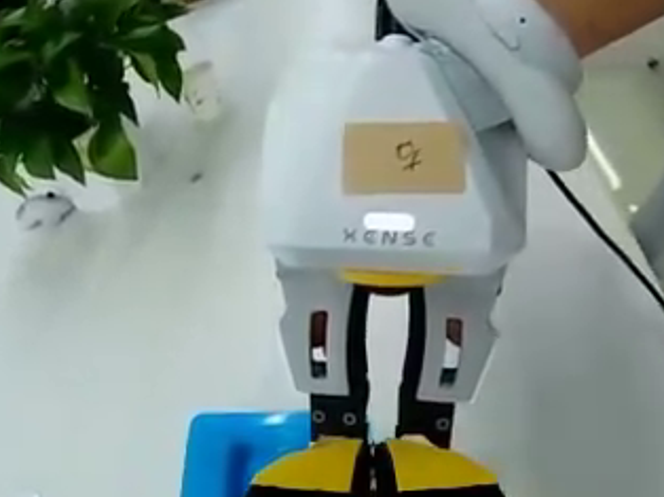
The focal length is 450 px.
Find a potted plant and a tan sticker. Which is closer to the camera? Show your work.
Potted plant: pixel (53, 66), depth ≈ 33.8 cm
Tan sticker: pixel (415, 157), depth ≈ 9.2 cm
Comparison: 9.2 < 33.8
Closer: tan sticker
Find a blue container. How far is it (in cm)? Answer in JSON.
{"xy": [231, 447], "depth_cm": 29.2}
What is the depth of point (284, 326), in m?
0.17
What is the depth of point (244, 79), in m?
0.75
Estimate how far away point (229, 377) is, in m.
0.35
